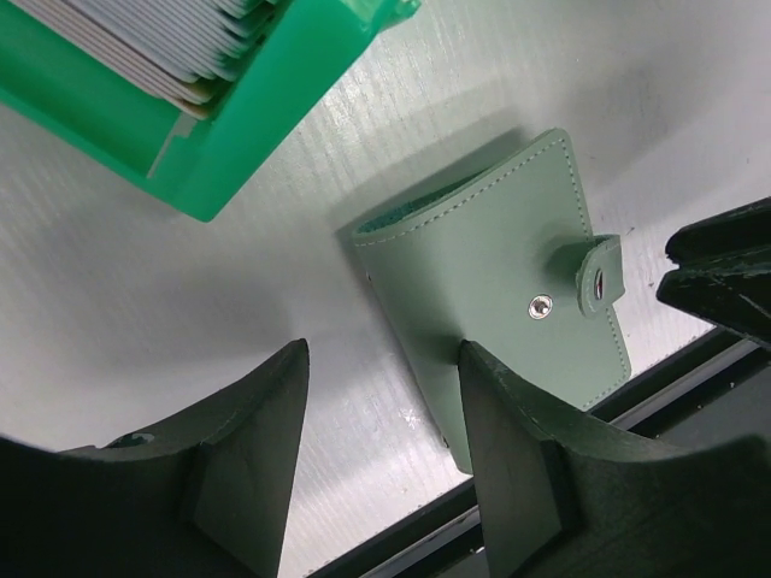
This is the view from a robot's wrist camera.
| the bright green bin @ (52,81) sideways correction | 5.8 cm left |
